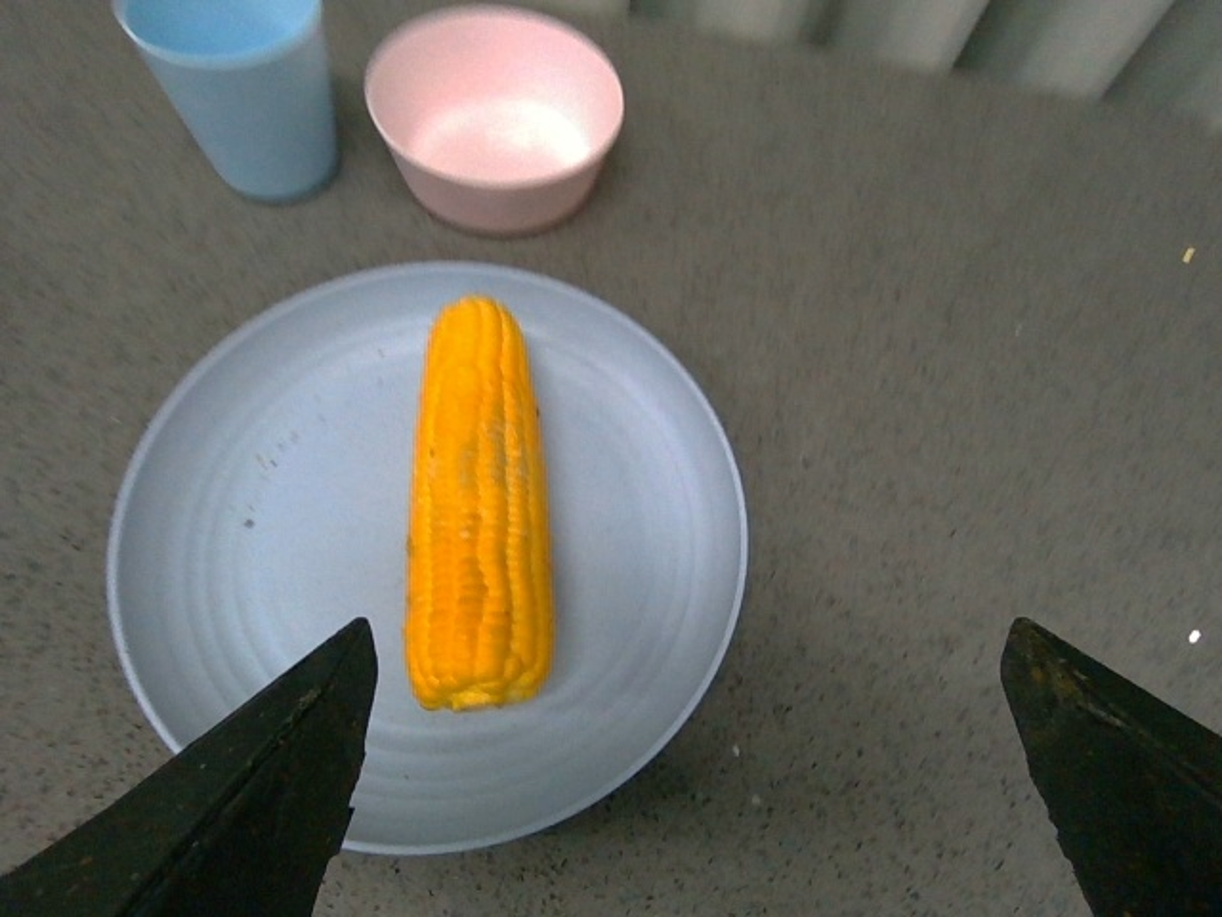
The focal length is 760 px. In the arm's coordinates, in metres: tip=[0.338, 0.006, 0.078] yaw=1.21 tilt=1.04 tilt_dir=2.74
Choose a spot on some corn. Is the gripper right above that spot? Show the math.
Corn: at (478, 629)
Going straight down, the gripper lands at: (593, 787)
Offset right in the image: about -0.038 m
Offset up in the image: about 0.041 m
Image right, in the arm's axes = (cos(yaw), sin(yaw)) = (cos(1.21), sin(1.21)) = (0.353, 0.936)
Image up, in the arm's axes = (-sin(yaw), cos(yaw)) = (-0.936, 0.353)
Move = offset right * image right + offset up * image up = -0.038 * (0.353, 0.936) + 0.041 * (-0.936, 0.353) = (-0.052, -0.021) m
Target = tip + move = (0.338, 0.006) + (-0.052, -0.021) = (0.286, -0.015) m
Distance to move = sqrt((-0.052)^2 + (-0.021)^2) = 0.056 m
Lined up (within 0.02 m)? 0.056 >= 0.02, so no
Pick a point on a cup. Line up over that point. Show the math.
Cup: at (239, 65)
Going straight down, the gripper lands at: (593, 787)
Offset right in the image: about -0.151 m
Offset up in the image: about 0.253 m
Image right, in the arm's axes = (cos(yaw), sin(yaw)) = (cos(1.21), sin(1.21)) = (0.353, 0.936)
Image up, in the arm's axes = (-sin(yaw), cos(yaw)) = (-0.936, 0.353)
Move = offset right * image right + offset up * image up = -0.151 * (0.353, 0.936) + 0.253 * (-0.936, 0.353) = (-0.290, -0.052) m
Target = tip + move = (0.338, 0.006) + (-0.290, -0.052) = (0.048, -0.046) m
Distance to move = sqrt((-0.290)^2 + (-0.052)^2) = 0.295 m
Already lined up (within 0.02 m)? 0.295 >= 0.02, so no
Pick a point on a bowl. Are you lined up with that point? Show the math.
Bowl: at (493, 104)
Going straight down, the gripper lands at: (593, 787)
Offset right in the image: about -0.063 m
Offset up in the image: about 0.343 m
Image right, in the arm's axes = (cos(yaw), sin(yaw)) = (cos(1.21), sin(1.21)) = (0.353, 0.936)
Image up, in the arm's axes = (-sin(yaw), cos(yaw)) = (-0.936, 0.353)
Move = offset right * image right + offset up * image up = -0.063 * (0.353, 0.936) + 0.343 * (-0.936, 0.353) = (-0.343, 0.062) m
Target = tip + move = (0.338, 0.006) + (-0.343, 0.062) = (-0.005, 0.068) m
Distance to move = sqrt((-0.343)^2 + 0.062^2) = 0.349 m
Lined up (within 0.02 m)? 0.349 >= 0.02, so no
